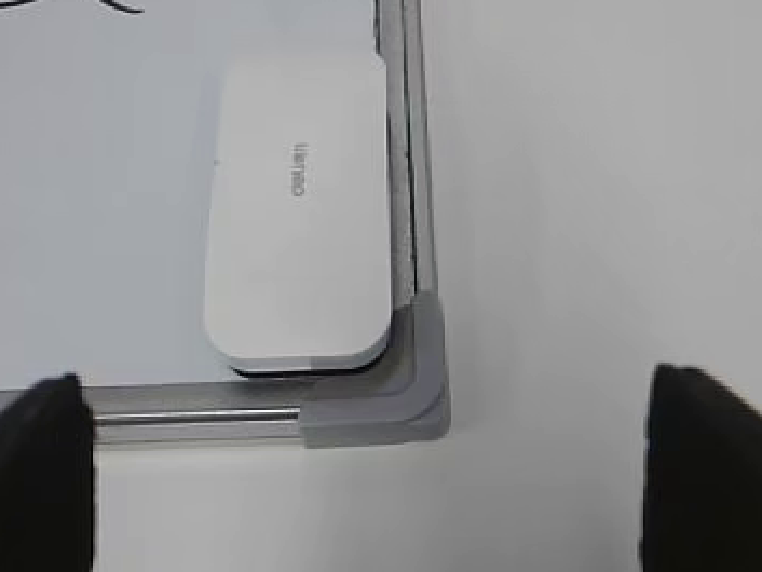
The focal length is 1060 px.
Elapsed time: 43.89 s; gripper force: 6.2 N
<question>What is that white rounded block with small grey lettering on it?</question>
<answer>A whiteboard eraser</answer>
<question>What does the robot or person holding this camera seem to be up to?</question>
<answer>It seems to be wiping or about to wipe marks off a whiteboard.</answer>
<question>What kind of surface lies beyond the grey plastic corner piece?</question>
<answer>A plain, pale, smooth surface</answer>
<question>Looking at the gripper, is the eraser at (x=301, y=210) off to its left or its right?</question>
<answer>Left</answer>
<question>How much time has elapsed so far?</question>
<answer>43.89 s</answer>
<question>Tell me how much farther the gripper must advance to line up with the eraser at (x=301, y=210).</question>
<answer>8.8 inches</answer>
